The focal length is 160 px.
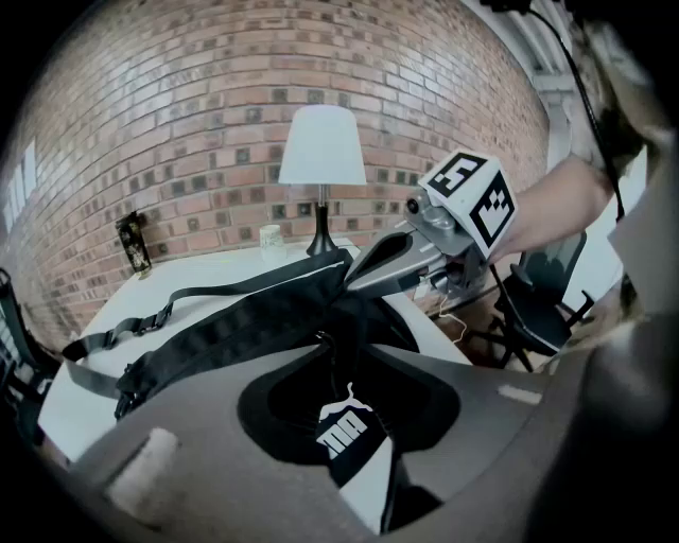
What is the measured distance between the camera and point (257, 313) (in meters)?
0.182

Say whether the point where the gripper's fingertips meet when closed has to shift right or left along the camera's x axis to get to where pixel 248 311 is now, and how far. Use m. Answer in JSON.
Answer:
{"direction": "left", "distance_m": 0.124}

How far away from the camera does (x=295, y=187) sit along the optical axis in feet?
1.475

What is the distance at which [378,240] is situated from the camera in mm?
187

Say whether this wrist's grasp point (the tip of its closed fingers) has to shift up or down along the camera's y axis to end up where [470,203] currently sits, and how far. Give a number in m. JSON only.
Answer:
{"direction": "up", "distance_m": 0.102}

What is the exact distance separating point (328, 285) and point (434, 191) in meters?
0.189

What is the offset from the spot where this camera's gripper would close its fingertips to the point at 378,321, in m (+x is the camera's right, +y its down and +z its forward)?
(0.039, 0.015, 0.080)

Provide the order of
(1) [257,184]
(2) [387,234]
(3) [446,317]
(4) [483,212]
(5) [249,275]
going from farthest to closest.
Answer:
(3) [446,317]
(1) [257,184]
(5) [249,275]
(2) [387,234]
(4) [483,212]

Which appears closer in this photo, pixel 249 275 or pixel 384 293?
pixel 384 293

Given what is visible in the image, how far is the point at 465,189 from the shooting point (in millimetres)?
102

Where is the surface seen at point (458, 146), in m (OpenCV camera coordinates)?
(0.538, -0.548, 0.523)

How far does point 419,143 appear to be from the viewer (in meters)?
0.481

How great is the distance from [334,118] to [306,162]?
12.6 centimetres

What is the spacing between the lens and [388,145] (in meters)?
0.461

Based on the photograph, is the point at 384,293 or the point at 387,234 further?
the point at 387,234

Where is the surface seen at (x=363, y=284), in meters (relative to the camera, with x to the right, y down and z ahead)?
(0.023, 0.018, 0.159)

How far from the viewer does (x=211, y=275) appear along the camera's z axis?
1.110 ft

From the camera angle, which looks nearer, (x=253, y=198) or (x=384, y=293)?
(x=384, y=293)

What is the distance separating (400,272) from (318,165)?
0.270 metres

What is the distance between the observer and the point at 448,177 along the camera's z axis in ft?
0.396

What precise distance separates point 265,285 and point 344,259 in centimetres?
18.5

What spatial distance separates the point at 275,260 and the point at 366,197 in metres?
0.370

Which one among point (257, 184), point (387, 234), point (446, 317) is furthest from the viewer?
point (446, 317)

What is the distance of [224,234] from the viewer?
442 millimetres

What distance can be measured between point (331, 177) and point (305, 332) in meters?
0.280

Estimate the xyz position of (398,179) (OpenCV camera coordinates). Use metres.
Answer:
(0.216, -0.326, 0.532)

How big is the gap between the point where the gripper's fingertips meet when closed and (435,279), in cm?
12.2
